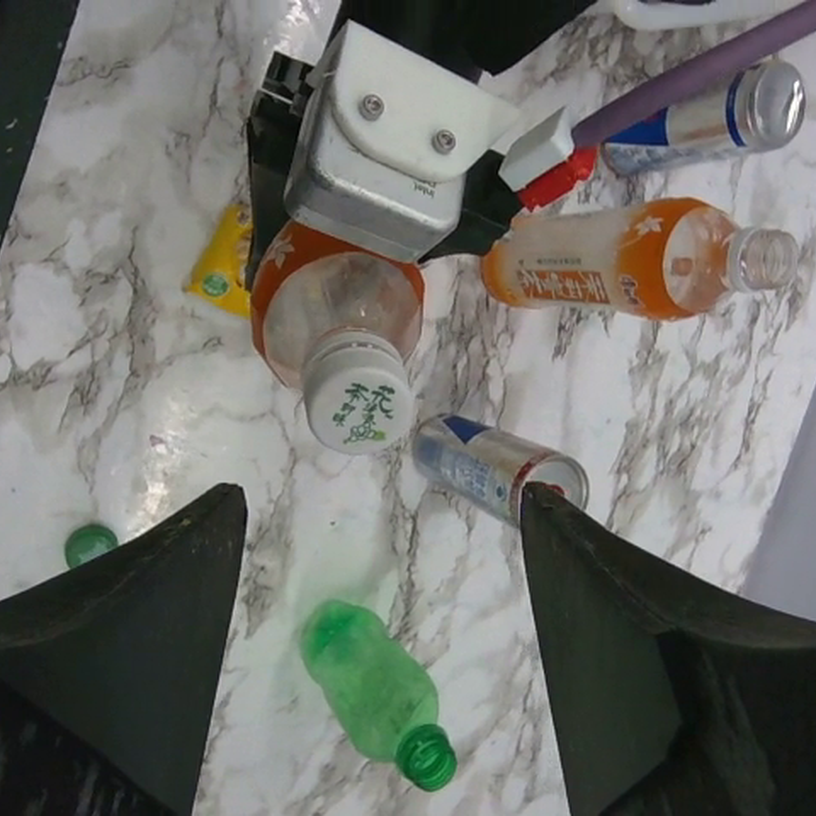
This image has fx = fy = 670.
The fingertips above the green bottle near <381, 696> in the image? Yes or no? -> Yes.
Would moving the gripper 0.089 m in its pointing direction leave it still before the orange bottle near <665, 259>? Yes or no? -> Yes.
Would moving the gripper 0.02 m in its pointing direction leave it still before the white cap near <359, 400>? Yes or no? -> Yes.
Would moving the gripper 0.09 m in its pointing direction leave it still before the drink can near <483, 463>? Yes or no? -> Yes.
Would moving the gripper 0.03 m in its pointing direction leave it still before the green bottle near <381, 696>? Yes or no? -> Yes.
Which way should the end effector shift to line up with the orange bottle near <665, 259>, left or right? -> Right.
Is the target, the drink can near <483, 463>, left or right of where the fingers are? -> Right.
